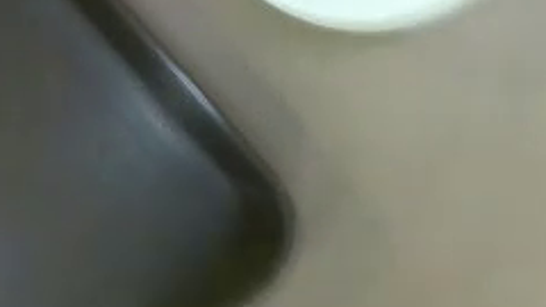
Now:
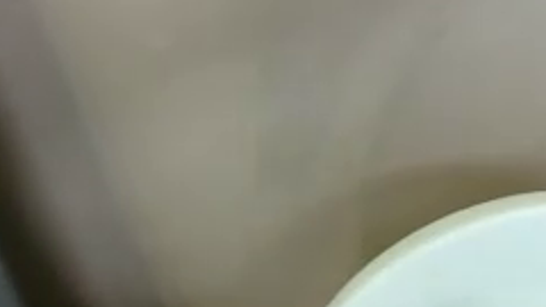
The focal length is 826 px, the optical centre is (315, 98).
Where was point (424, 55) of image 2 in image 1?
out of view
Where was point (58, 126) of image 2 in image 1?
out of view
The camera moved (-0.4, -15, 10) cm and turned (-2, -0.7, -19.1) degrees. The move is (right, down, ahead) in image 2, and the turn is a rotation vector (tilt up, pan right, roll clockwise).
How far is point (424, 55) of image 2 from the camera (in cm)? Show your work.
Match in image 1: out of view, so can't triangulate
Depth by eye: about 18.4 cm
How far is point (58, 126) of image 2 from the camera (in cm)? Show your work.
Match in image 1: out of view, so can't triangulate
Depth by eye: about 19.0 cm
